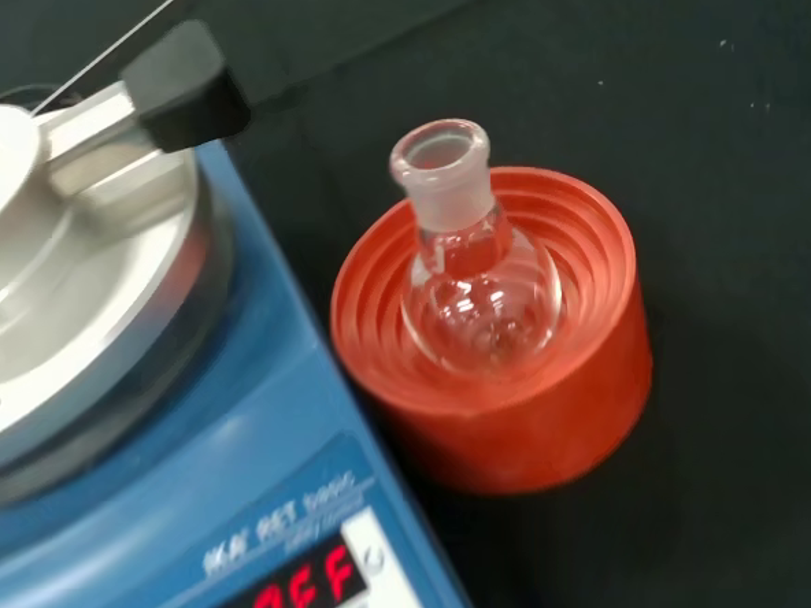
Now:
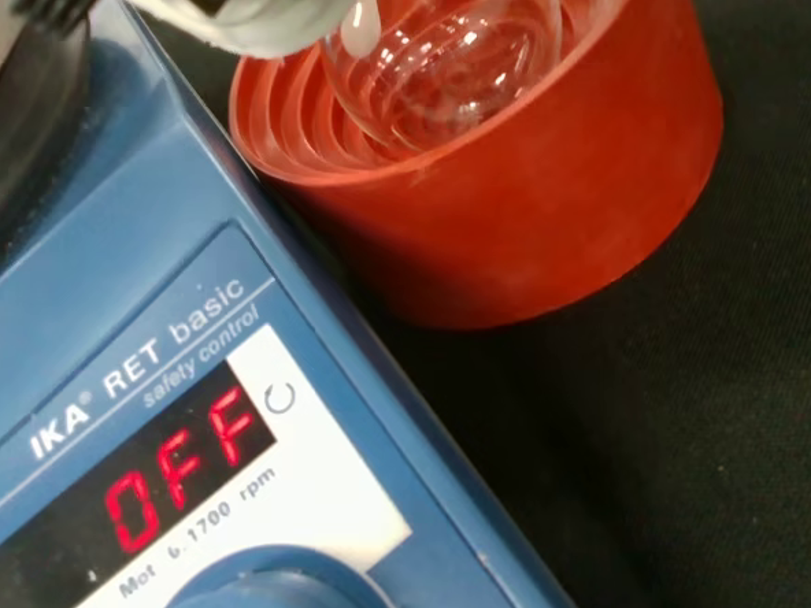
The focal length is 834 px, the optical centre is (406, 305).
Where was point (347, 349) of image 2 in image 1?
[418, 538]
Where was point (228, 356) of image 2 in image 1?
[341, 524]
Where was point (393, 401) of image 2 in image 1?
[444, 577]
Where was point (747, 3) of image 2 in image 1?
[679, 289]
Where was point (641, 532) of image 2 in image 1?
out of view
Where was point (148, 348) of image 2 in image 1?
[289, 508]
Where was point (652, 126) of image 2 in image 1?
[608, 399]
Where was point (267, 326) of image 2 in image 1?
[369, 508]
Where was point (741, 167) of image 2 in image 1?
[657, 417]
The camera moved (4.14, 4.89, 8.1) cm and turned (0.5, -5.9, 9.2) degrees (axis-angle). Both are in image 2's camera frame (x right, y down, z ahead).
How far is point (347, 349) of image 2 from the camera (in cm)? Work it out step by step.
In image 1: (418, 538)
Lens distortion: small
Without the rotation = (418, 538) rotated by (-0.5, 5.9, -9.2) degrees = (542, 536)
Disparity in x = 542 − 347 = 195 px
Pixels from centre = 542 − 406 = 136 px
Depth = (focal length × move right − pixels from centre × move ahead) / disparity = (834 × 4.14 − 136 × 8.1) / 195 = (3452.76 − 1101.6) / 195 = 2351.16 / 195 = 12.1 cm
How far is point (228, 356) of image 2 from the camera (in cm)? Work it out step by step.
In image 1: (341, 524)
Lens distortion: small
Without the rotation = (341, 524) rotated by (-0.5, 5.9, -9.2) degrees = (463, 532)
Disparity in x = 463 − 228 = 235 px
Pixels from centre = 463 − 406 = 57 px
Depth = (focal length × move right − pixels from centre × move ahead) / disparity = (834 × 4.14 − 57 × 8.1) / 235 = (3452.76 − 461.7) / 235 = 2991.06 / 235 = 12.7 cm
